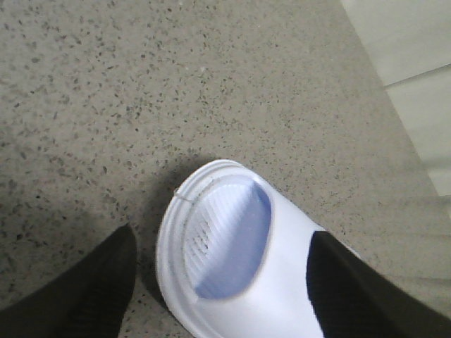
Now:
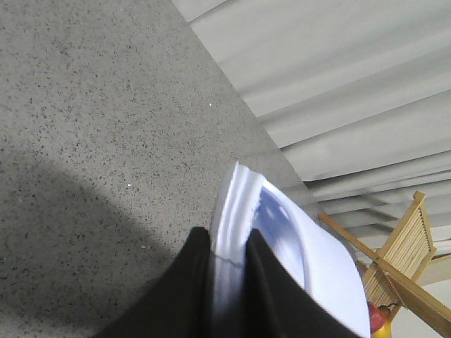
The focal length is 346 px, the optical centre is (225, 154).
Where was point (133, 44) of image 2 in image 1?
[341, 113]
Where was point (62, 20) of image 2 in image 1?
[289, 92]
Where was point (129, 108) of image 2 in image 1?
[332, 187]
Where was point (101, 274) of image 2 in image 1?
out of view
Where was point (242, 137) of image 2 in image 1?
[426, 221]
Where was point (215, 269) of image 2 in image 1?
moved
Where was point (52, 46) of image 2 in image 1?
[280, 119]
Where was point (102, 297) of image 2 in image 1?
out of view
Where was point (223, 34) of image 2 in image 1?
[427, 103]
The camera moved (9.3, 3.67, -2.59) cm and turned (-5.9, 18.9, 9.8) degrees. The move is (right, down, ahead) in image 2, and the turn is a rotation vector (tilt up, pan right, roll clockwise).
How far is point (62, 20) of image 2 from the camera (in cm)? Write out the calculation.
In image 1: (289, 92)
Lens distortion: small
Corrected for the turn = (289, 92) rotated by (5.9, -18.9, -9.8) degrees = (159, 54)
Disparity in x = 159 - 62 = 97 px
Pixels from centre = 159 - 225 = -66 px
Depth = (focal length × move right - pixels from centre × move ahead) / disparity = (346 × 9.3 - (-66) × (-2.59)) / 97 = (3217.8 - 170.94) / 97 = 3046.86 / 97 = 31.4 cm
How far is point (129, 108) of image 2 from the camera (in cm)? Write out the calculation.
In image 1: (332, 187)
Lens distortion: small
Corrected for the turn = (332, 187) rotated by (5.9, -18.9, -9.8) degrees = (216, 142)
Disparity in x = 216 - 129 = 87 px
Pixels from centre = 216 - 225 = -9 px
Depth = (focal length × move right - pixels from centre × move ahead) / disparity = (346 × 9.3 - (-9) × (-2.59)) / 87 = (3217.8 - 23.31) / 87 = 3194.49 / 87 = 36.7 cm
